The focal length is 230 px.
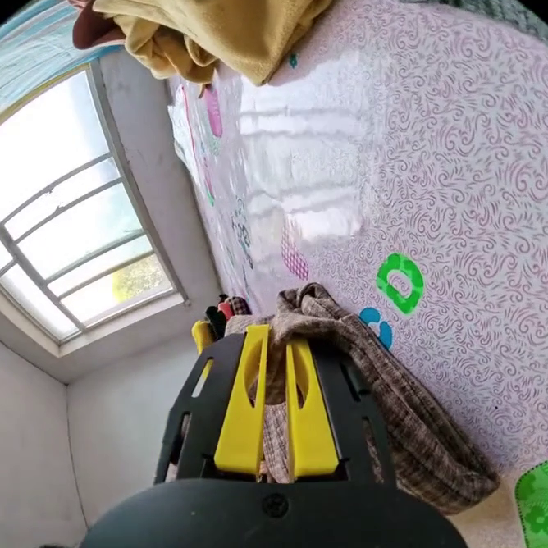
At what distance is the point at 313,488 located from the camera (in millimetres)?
38

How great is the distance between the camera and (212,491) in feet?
0.117

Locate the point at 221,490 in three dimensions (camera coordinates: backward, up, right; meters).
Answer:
(-0.036, -0.049, -0.012)

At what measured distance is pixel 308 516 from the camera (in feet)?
0.102

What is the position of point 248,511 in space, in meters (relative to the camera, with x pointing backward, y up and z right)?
(-0.032, -0.050, -0.006)

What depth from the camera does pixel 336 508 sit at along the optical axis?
3.2cm

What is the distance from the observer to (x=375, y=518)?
2.9 centimetres

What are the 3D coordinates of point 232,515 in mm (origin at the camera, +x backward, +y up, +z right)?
(-31, -51, -9)

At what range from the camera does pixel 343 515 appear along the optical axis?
3.1 centimetres

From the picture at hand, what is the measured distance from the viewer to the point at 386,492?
0.035m

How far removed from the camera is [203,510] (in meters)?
0.031

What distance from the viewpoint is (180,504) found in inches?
1.24
